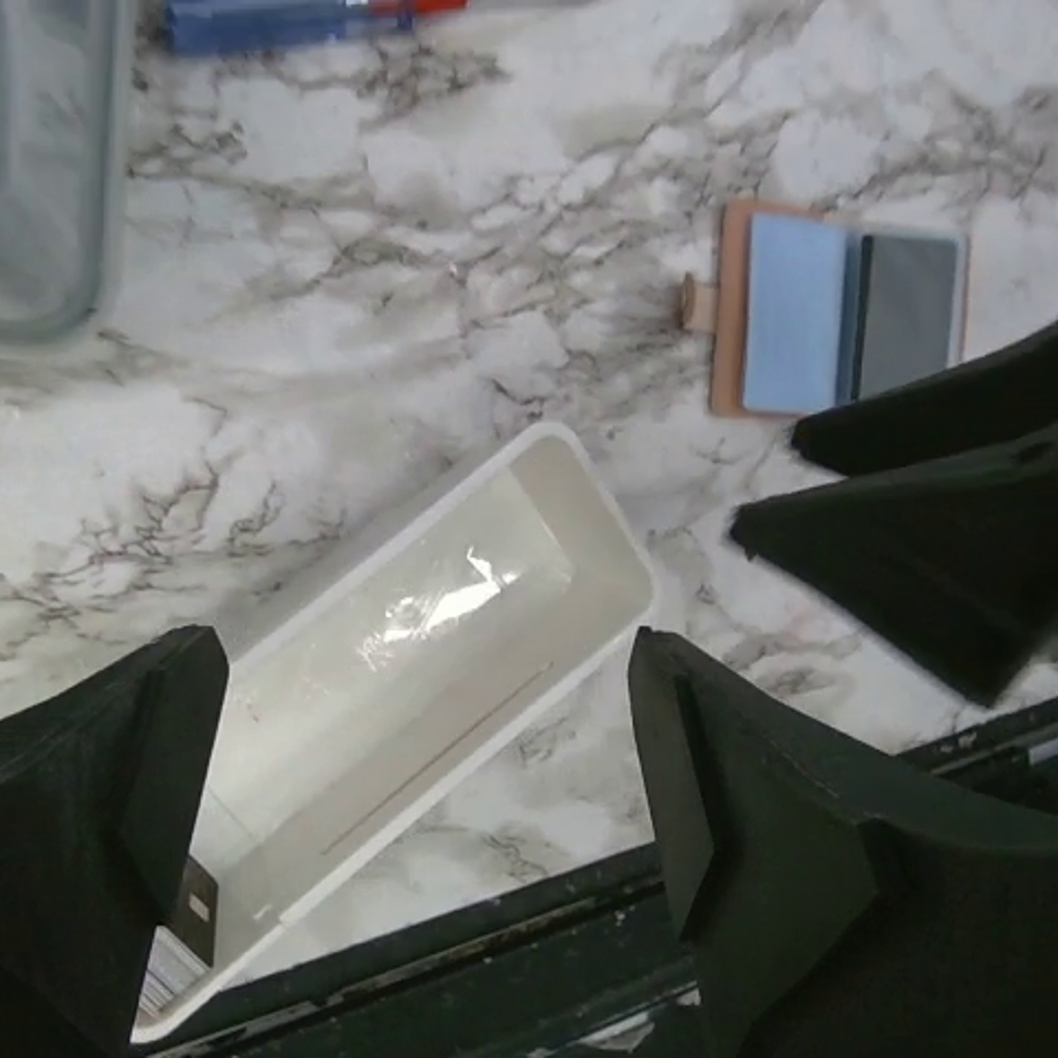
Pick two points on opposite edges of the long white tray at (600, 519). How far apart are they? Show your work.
True span ≈ 10.8 cm
Edge pixels: (246, 613), (422, 816)
Span in the image = √((422 - 246)² + (816 - 613)²) = 269 px
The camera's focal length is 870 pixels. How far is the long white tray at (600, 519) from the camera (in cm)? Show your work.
Depth = focal length × true span / span in the image = 870 × 10.8 / 269 = 34.9 cm
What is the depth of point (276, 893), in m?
0.34
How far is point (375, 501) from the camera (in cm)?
37.8
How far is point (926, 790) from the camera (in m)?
0.08
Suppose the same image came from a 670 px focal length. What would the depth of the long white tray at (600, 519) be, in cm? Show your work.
Depth = focal length × true span / span in the image = 670 × 10.8 / 269 = 26.9 cm
